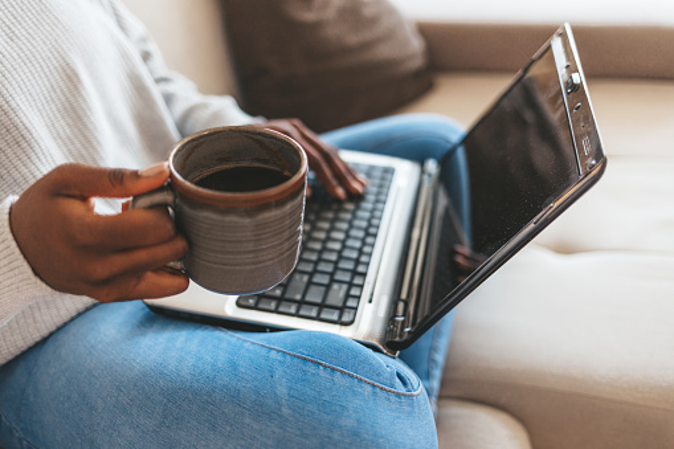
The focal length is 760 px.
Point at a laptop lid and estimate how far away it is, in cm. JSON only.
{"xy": [506, 183], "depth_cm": 59.7}
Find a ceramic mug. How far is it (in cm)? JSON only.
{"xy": [236, 205], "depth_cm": 40.3}
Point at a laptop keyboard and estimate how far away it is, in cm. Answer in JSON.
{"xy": [331, 254], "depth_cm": 61.5}
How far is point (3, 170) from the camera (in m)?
0.532
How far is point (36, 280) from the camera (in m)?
0.462
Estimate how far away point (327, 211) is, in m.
0.668
